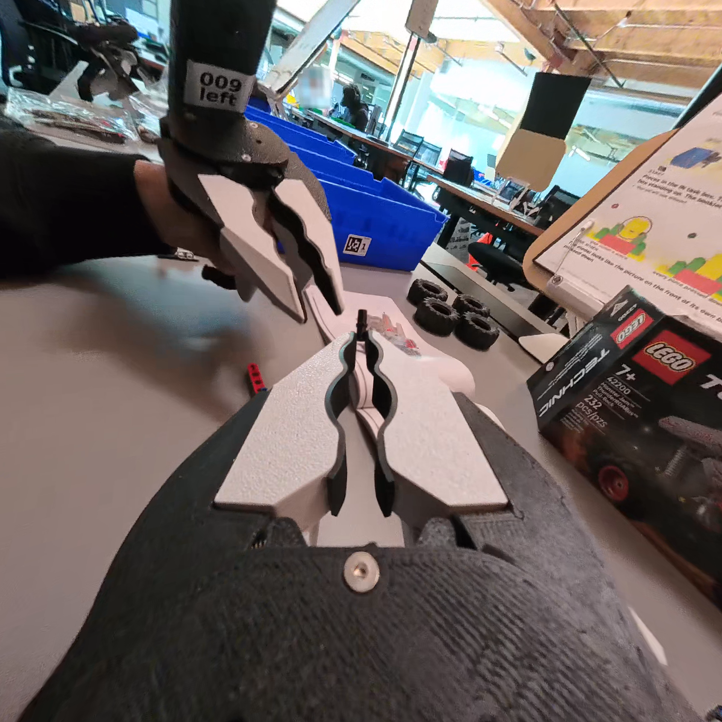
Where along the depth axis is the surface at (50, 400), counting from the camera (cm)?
about 16.7cm

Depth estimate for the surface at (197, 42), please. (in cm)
about 15.9cm

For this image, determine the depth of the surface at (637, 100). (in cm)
about 490.4cm

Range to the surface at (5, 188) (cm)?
about 20.5cm

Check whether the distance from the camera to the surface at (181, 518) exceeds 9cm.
nope

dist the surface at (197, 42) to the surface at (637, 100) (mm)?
about 7725mm

